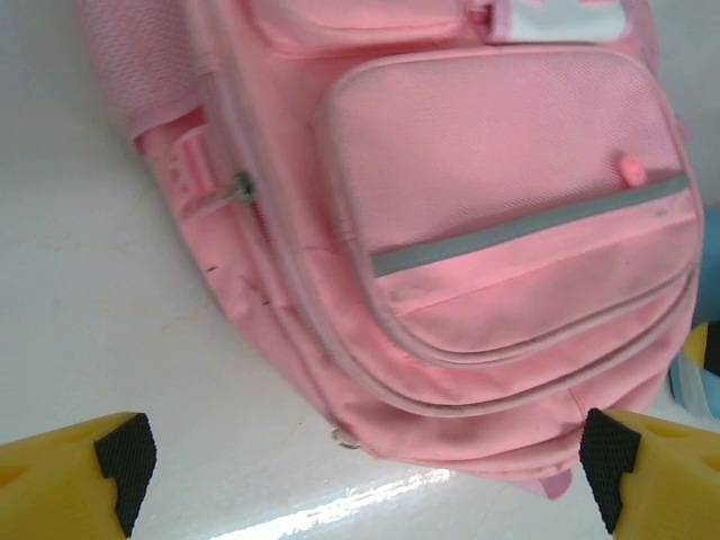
Camera-to-pale reflective strip seen at column 529, row 224 range (centimetres)? Leave out the unit. Answer: 21.5
Work out how far the spot at pixel column 255, row 204 is from the camera's viewpoint. Report lengths in centimetres. Leave out the unit. Answer: 18.7
depth of the spot at pixel column 104, row 55
Report lengths in centimetres. Leave out the unit. Answer: 19.2
Is the spot at pixel column 93, row 287 or the spot at pixel column 117, row 523 the nearer one? Answer: spot at pixel column 117, row 523
